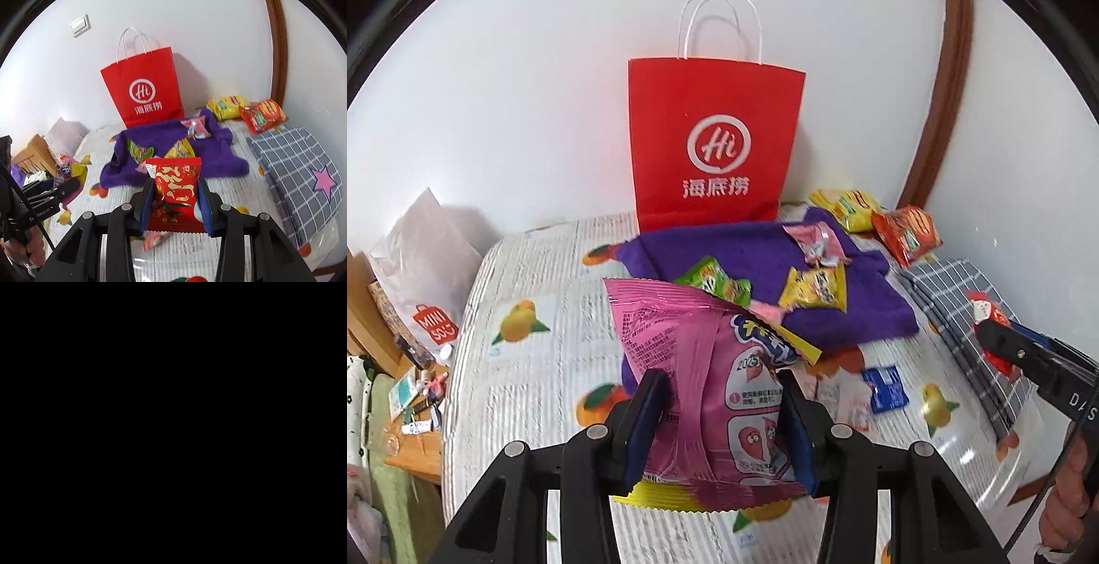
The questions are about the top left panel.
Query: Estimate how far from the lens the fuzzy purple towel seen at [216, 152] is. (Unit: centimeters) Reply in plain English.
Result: The fuzzy purple towel seen at [216, 152] appears at a camera distance of 35.5 centimeters.
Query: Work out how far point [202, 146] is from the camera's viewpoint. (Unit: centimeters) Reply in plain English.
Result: The depth of point [202, 146] is 38.2 centimeters.
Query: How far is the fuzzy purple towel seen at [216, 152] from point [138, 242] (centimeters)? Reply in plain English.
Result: Point [138, 242] lies at a distance from the fuzzy purple towel seen at [216, 152] of about 29.9 centimeters.
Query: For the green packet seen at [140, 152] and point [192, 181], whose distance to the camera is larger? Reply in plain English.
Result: In terms of distance to the camera, between the green packet seen at [140, 152] and point [192, 181] the larger belongs to the green packet seen at [140, 152].
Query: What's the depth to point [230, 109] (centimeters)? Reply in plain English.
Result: Measured from the camera, point [230, 109] is 43.2 centimeters away.
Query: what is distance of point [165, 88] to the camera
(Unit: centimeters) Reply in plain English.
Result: The camera sees point [165, 88] at a depth of 38.5 centimeters.
